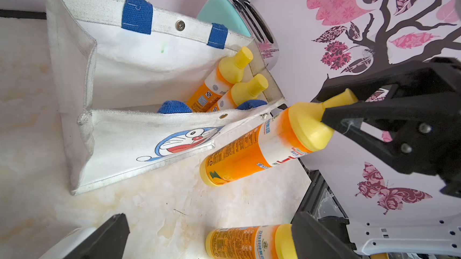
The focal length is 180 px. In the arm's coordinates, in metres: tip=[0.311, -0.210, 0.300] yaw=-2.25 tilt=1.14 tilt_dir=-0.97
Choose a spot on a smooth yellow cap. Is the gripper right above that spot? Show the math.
Smooth yellow cap: at (284, 244)
Where the gripper would land: (116, 242)
Gap right in the image ≈ 0.179 m
Gap up in the image ≈ -0.004 m
Image right, in the arm's axes = (cos(yaw), sin(yaw)) = (cos(-2.25), sin(-2.25)) = (-0.628, -0.778)
Image up, in the arm's axes = (-sin(yaw), cos(yaw)) = (0.778, -0.628)
Move = gap right * image right + gap up * image up = 0.179 * (-0.628, -0.778) + (-0.004) * (0.778, -0.628) = (-0.116, -0.137) m
Target = tip + move = (0.311, -0.210) + (-0.116, -0.137) = (0.195, -0.347) m
Distance to move = sqrt((-0.116)^2 + (-0.137)^2) = 0.180 m
Lined up (within 0.02 m)? 0.180 >= 0.02, so no
